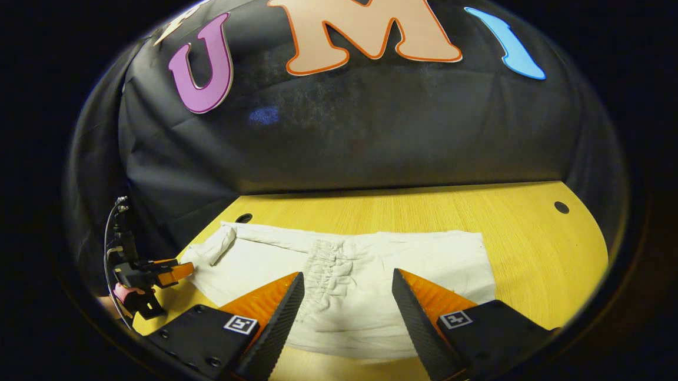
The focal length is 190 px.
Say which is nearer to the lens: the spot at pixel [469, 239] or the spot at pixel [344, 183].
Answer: spot at pixel [469, 239]
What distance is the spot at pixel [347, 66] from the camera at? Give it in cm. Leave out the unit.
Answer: 29.3
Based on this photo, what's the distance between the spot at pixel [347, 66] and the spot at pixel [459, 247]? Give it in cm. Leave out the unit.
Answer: 41.7
